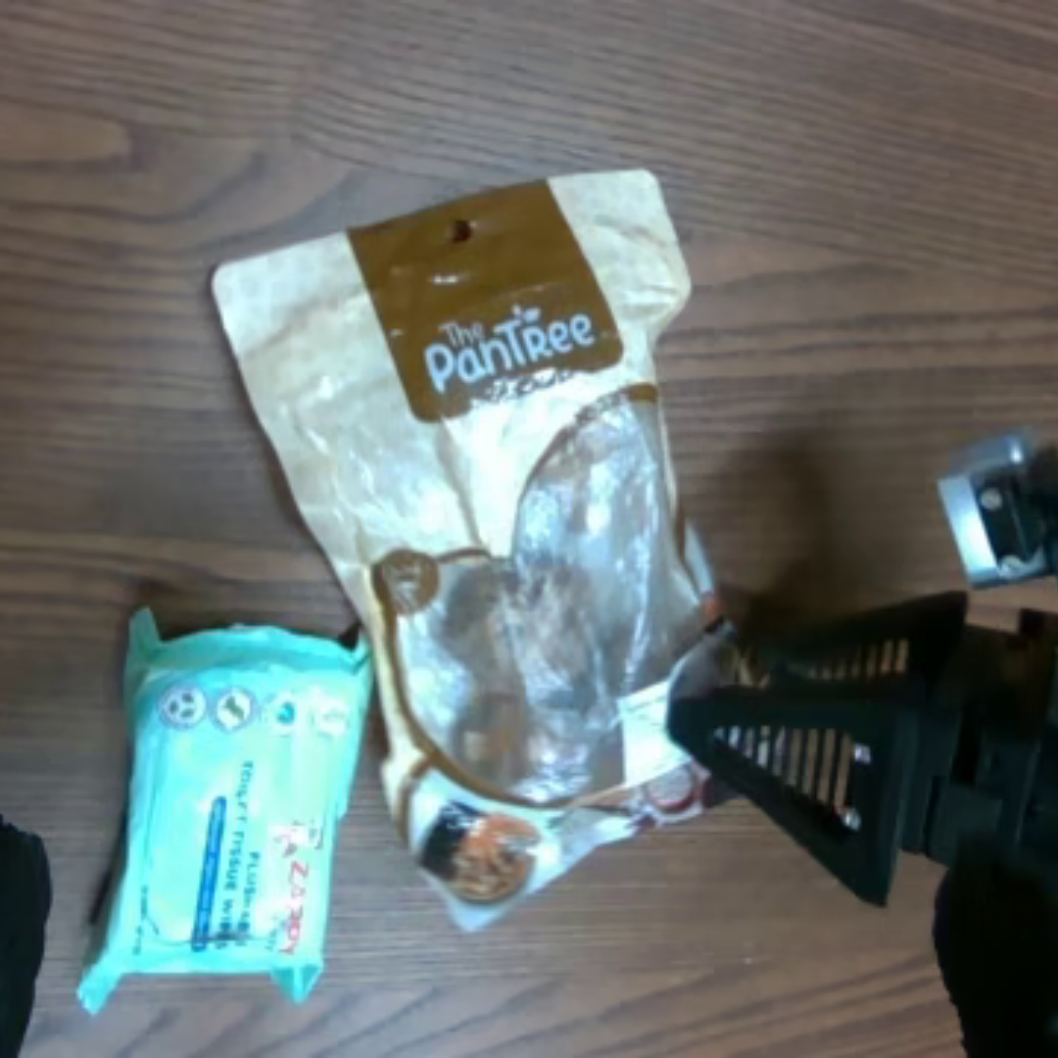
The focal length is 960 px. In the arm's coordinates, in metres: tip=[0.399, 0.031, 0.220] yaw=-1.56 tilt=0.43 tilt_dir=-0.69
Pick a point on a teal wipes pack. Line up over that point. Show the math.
Teal wipes pack: pixel (248, 695)
Spot straight below the gripper: (282, 545)
Error right in the image ≈ -0.012 m
Error up in the image ≈ -0.043 m
Image right, in the arm's axes = (cos(yaw), sin(yaw)) = (cos(-1.56), sin(-1.56)) = (0.011, -1.000)
Image up, in the arm's axes = (-sin(yaw), cos(yaw)) = (1.000, 0.011)
Move = error right * image right + error up * image up = -0.012 * (0.011, -1.000) + (-0.043) * (1.000, 0.011) = (-0.043, 0.012) m
Goal = tip + move = (0.399, 0.031) + (-0.043, 0.012) = (0.356, 0.043) m
Distance to move = sqrt((-0.043)^2 + 0.012^2) = 0.045 m
Lined up before moving (within 0.02 m)? 0.045 >= 0.02, so no
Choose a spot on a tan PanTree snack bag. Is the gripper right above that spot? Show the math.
Tan PanTree snack bag: pixel (442, 333)
Spot straight below the gripper: (282, 545)
Error right in the image ≈ 0.046 m
Error up in the image ≈ 0.068 m
Image right, in the arm's axes = (cos(yaw), sin(yaw)) = (cos(-1.56), sin(-1.56)) = (0.011, -1.000)
Image up, in the arm's axes = (-sin(yaw), cos(yaw)) = (1.000, 0.011)
Move = error right * image right + error up * image up = 0.046 * (0.011, -1.000) + 0.068 * (1.000, 0.011) = (0.069, -0.045) m
Goal = tip + move = (0.399, 0.031) + (0.069, -0.045) = (0.468, -0.014) m
Distance to move = sqrt(0.069^2 + (-0.045)^2) = 0.082 m
Lined up (within 0.02 m)? 0.082 >= 0.02, so no
